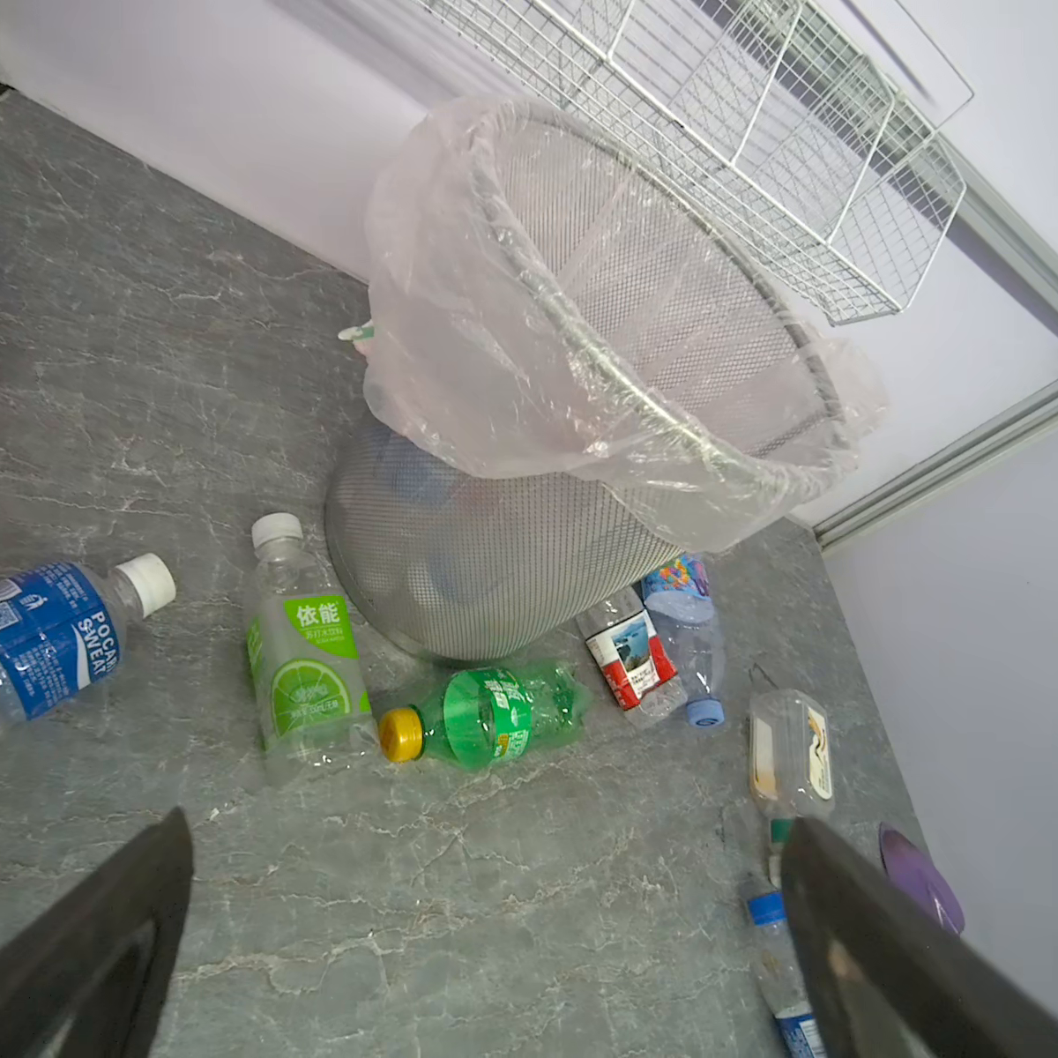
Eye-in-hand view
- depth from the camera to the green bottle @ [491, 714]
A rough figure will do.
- It's 39cm away.
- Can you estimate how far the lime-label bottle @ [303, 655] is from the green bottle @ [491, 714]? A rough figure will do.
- ~13cm
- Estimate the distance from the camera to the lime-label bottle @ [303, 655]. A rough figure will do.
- The depth is 35cm.
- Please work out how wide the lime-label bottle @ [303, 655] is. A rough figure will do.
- Just about 6cm.
